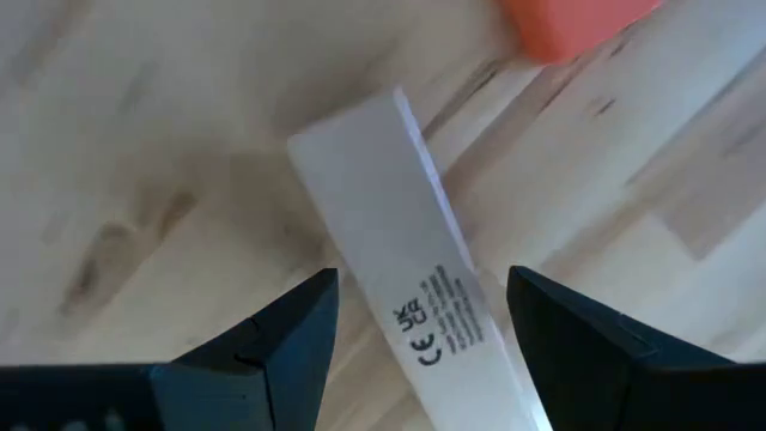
What is the current distance between the fingertips and the white printed strip? (Unit: inches)
=> 0.6 inches
Compute the left/right, up/down and forward/back components of the move to the red block, in the hand frame.
A. right: 1.3 inches, then down: 2.6 inches, then forward: 0.2 inches
B. right: 1.3 inches, then up: 2.6 inches, then forward: 0.2 inches
C. left: 1.3 inches, then up: 2.6 inches, then forward: 0.2 inches
D. left: 1.3 inches, then down: 2.6 inches, then forward: 0.2 inches
=> B. right: 1.3 inches, then up: 2.6 inches, then forward: 0.2 inches
